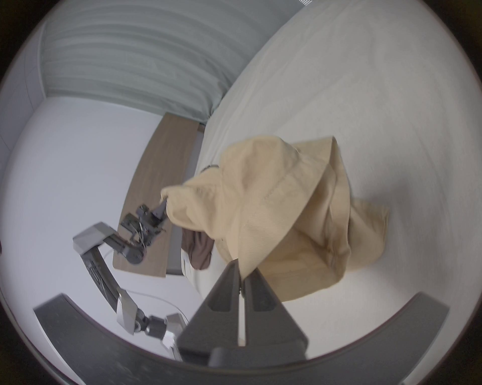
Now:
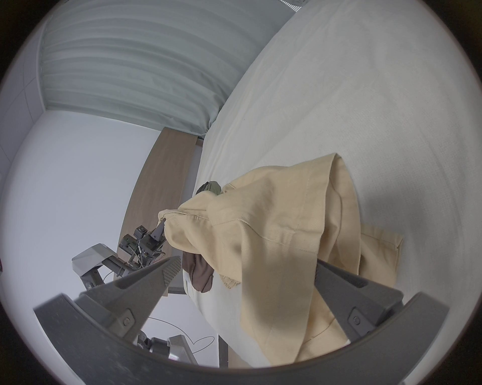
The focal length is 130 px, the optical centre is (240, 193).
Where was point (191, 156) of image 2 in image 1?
[192, 142]
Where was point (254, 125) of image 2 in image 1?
[258, 112]
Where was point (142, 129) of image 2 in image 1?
[144, 114]
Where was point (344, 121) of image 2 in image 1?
[341, 109]
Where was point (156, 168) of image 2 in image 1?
[157, 152]
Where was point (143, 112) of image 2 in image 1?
[145, 97]
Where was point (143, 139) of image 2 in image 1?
[144, 123]
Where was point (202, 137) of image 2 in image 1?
[204, 124]
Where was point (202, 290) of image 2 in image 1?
[201, 268]
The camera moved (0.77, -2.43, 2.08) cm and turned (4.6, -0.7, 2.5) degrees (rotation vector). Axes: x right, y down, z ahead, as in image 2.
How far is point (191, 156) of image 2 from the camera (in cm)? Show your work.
Match in image 1: (192, 142)
Lens distortion: small
Corrected for the turn = (192, 142) rotated by (-4.6, 0.7, -2.5) degrees = (193, 156)
Disparity in x = 193 − 191 = 2 px, too small to triangulate
Estimated depth ≈ 121.8 cm
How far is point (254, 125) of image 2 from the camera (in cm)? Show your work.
Match in image 1: (258, 112)
Lens distortion: too large to triangulate
Estimated depth ≈ 38.1 cm
